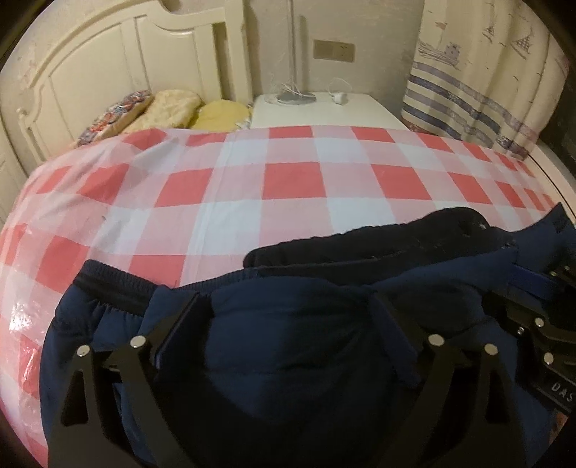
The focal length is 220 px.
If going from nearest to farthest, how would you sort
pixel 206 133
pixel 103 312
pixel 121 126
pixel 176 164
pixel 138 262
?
pixel 103 312, pixel 138 262, pixel 176 164, pixel 206 133, pixel 121 126

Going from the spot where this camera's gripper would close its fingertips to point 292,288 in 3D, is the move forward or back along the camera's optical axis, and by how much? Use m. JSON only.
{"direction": "back", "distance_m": 0.025}

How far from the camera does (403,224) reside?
158mm

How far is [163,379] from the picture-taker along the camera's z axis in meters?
0.061

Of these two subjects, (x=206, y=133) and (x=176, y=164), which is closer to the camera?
(x=176, y=164)

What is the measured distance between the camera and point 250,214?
0.187 meters

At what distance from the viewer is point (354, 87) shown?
31.71 inches

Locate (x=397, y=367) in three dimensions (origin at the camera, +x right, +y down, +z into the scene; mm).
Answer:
(46, 55, 73)

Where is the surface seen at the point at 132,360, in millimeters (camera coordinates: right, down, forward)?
(-55, 44, 55)

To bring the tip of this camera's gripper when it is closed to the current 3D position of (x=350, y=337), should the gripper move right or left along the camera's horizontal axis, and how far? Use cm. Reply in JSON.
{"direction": "right", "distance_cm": 3.1}

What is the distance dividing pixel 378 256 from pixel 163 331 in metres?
0.127

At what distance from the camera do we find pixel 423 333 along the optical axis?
0.235 feet

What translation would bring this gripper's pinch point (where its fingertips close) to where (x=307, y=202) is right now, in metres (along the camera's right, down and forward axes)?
(0.018, -0.065, 0.062)

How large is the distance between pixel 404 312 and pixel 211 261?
0.134 m

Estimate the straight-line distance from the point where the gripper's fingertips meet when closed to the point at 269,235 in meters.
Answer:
0.056

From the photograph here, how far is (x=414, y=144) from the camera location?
0.862 ft

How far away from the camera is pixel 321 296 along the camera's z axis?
10.5cm

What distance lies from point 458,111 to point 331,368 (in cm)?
84.7

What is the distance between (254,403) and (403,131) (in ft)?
1.226

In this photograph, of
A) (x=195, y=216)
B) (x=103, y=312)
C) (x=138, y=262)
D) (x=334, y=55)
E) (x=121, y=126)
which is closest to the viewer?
(x=103, y=312)

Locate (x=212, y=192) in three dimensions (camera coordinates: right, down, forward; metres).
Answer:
(-0.073, -0.043, 0.205)

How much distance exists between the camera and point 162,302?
10.2 cm

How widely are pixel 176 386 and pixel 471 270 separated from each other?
0.165m

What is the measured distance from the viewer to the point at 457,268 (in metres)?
0.103

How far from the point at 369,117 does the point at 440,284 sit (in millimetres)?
724

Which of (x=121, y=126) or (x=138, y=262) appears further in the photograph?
(x=121, y=126)

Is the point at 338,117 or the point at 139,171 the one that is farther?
the point at 338,117
